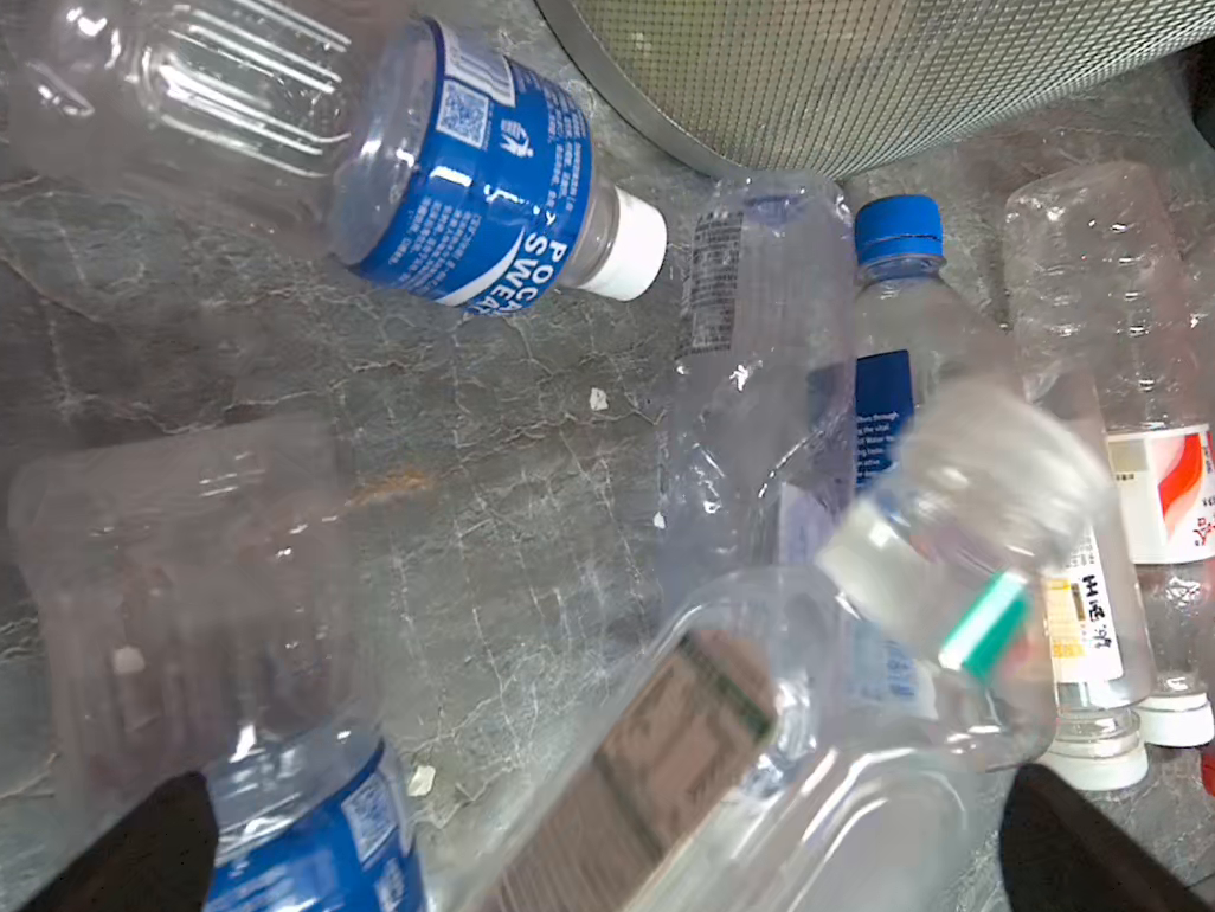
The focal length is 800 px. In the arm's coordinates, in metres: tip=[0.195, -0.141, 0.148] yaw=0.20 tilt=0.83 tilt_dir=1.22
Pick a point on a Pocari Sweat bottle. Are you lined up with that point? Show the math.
Pocari Sweat bottle: pixel (430, 199)
Spot straight below the gripper: (351, 661)
Offset right in the picture ≈ -0.001 m
Offset up in the picture ≈ 0.100 m
Picture right, in the arm's axes = (cos(yaw), sin(yaw)) = (cos(0.20), sin(0.20)) = (0.980, 0.199)
Picture up, in the arm's axes = (-sin(yaw), cos(yaw)) = (-0.199, 0.980)
Move = offset right × picture right + offset up × picture up = -0.001 × (0.980, 0.199) + 0.100 × (-0.199, 0.980) = (-0.021, 0.098) m
New position = tip + move = (0.195, -0.141) + (-0.021, 0.098) = (0.174, -0.043) m
Distance to move = √((-0.021)² + 0.098²) = 0.100 m
Lined up (within 0.02 m)? 0.100 ≥ 0.02, so no
